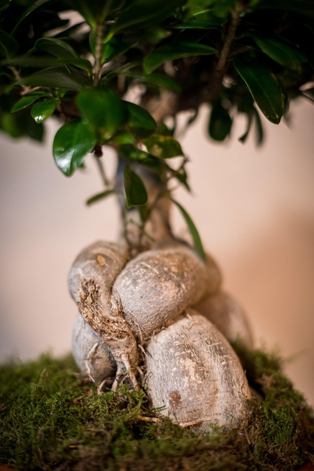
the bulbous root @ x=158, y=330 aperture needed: 0.12 m
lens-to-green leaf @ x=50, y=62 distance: 0.22 m
